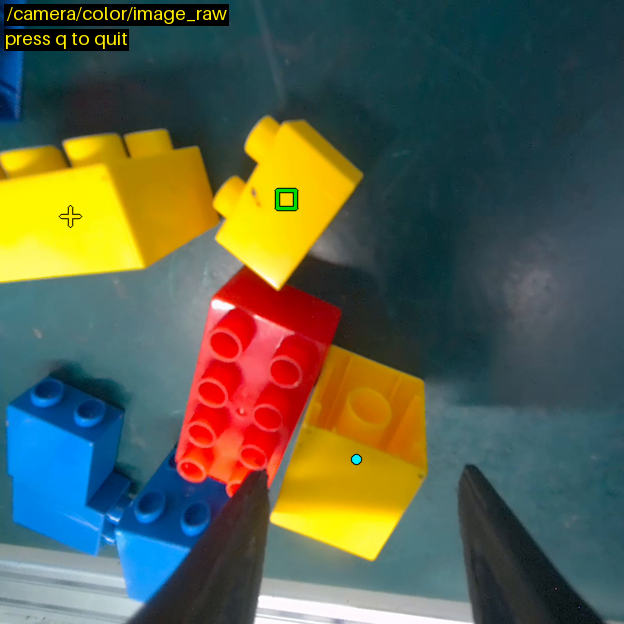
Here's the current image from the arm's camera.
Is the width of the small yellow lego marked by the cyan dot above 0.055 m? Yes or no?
no

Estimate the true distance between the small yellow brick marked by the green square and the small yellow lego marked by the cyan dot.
around 0.064 m

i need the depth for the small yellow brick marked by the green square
around 0.082 m

